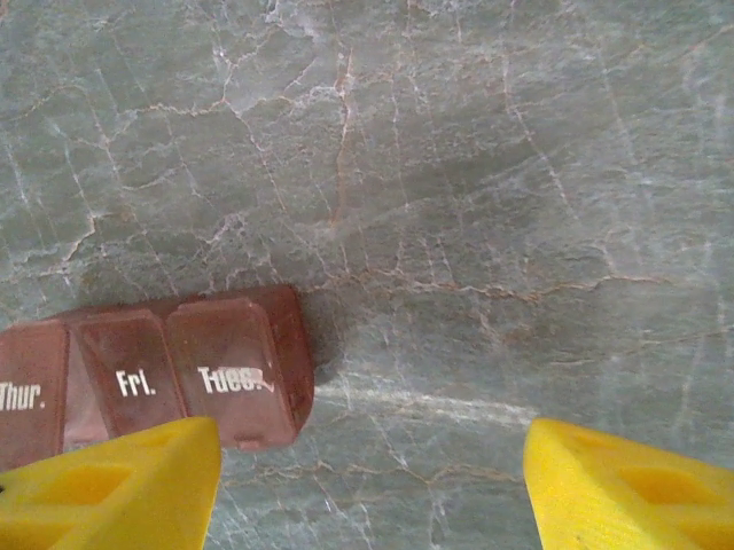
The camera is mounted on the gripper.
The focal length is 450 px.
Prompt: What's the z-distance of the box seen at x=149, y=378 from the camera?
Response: It's 116 mm away.

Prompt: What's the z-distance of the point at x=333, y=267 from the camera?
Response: It's 122 mm away.

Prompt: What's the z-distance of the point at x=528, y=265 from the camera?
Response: It's 110 mm away.

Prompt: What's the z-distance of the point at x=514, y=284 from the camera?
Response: It's 112 mm away.

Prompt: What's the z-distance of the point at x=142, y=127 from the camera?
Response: It's 124 mm away.

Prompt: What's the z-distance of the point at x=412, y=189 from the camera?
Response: It's 112 mm away.

